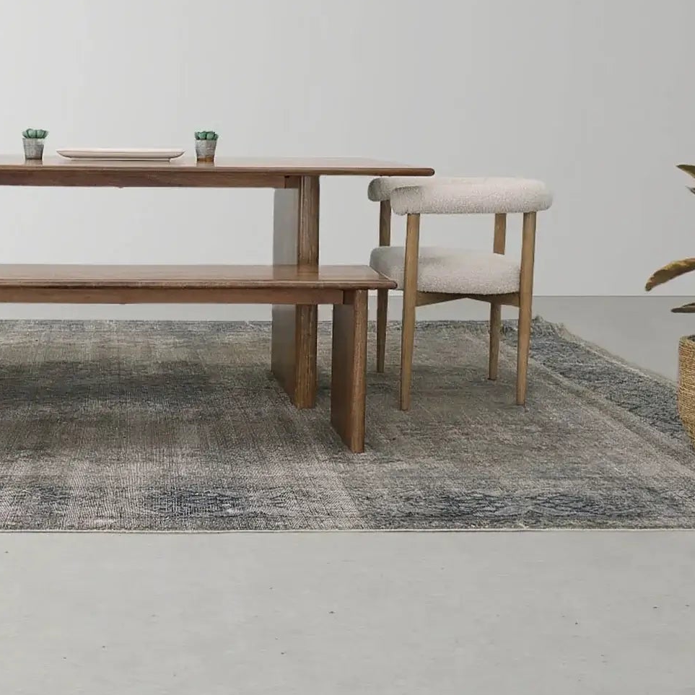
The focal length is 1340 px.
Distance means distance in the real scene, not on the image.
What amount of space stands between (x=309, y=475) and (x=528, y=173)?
3718 mm

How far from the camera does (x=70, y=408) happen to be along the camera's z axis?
157 inches

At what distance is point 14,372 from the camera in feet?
14.8

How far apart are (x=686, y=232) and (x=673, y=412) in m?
2.96

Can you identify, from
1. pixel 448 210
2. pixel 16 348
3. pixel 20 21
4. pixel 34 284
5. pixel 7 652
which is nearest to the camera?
pixel 7 652

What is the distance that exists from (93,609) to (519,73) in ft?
15.8

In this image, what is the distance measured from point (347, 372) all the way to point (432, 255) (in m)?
0.74

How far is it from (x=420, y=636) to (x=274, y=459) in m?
1.17

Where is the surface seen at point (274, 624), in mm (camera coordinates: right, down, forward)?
(-131, 494, 2407)

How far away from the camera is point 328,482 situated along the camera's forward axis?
3288 mm

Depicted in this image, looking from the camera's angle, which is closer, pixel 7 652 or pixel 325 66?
pixel 7 652

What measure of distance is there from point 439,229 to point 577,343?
1.69 meters

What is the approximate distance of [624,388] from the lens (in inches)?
177

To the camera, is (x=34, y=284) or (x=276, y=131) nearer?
(x=34, y=284)

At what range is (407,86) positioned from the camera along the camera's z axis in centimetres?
662

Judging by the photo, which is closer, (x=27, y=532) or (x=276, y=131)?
(x=27, y=532)

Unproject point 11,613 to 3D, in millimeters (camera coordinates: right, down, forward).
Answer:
(-609, 481, 2404)

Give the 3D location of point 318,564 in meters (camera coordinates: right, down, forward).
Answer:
(-0.06, 0.44, 2.73)

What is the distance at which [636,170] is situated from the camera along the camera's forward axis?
682 centimetres

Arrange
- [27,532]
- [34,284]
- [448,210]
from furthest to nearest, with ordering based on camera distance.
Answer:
[448,210]
[34,284]
[27,532]

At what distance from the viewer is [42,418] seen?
12.6 feet

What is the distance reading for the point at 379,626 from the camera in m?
2.41

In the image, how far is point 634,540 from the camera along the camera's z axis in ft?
9.61
